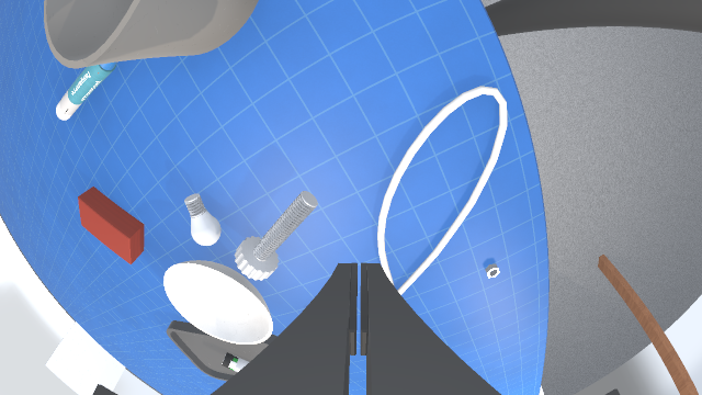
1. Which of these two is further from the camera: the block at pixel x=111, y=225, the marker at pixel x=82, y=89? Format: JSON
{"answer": "block"}
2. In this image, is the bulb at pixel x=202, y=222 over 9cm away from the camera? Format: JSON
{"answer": true}
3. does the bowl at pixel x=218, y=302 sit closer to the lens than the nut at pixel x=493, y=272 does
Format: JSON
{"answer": false}
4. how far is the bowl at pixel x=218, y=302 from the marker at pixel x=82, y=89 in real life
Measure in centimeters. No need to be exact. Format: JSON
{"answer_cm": 21}
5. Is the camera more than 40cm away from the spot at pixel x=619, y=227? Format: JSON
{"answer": true}
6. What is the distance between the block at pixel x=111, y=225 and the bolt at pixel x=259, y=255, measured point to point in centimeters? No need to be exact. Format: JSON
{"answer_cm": 14}
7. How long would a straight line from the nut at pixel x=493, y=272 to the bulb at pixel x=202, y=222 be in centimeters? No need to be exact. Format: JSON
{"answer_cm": 21}
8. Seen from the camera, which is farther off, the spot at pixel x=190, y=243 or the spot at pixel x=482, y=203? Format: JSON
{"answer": "spot at pixel x=190, y=243"}
